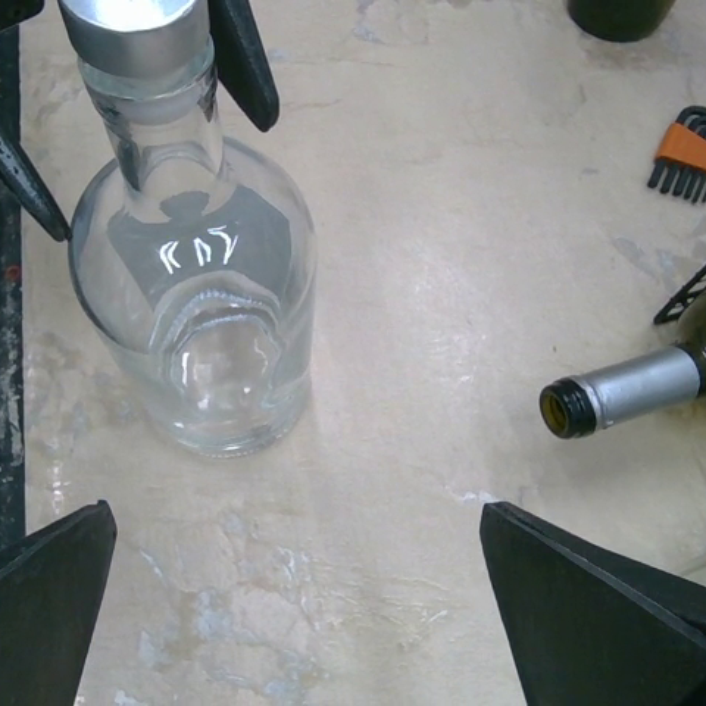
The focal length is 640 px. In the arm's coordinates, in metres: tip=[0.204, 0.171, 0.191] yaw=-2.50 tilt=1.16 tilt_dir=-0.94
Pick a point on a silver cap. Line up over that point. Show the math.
Silver cap: pixel (137, 37)
Spot straight below the gripper: (289, 588)
Offset right in the picture: about -0.035 m
Offset up in the picture: about 0.092 m
Picture right, in the arm's axes = (cos(yaw), sin(yaw)) = (cos(-2.50), sin(-2.50)) = (-0.801, -0.598)
Picture up, in the arm's axes = (-sin(yaw), cos(yaw)) = (0.598, -0.801)
Move = offset right * picture right + offset up * picture up = -0.035 * (-0.801, -0.598) + 0.092 * (0.598, -0.801) = (0.083, -0.053) m
Goal = tip + move = (0.204, 0.171) + (0.083, -0.053) = (0.287, 0.118) m
Length of the move = sqrt(0.083^2 + (-0.053)^2) = 0.098 m
Already lined up (within 0.02 m)? 0.098 >= 0.02, so no
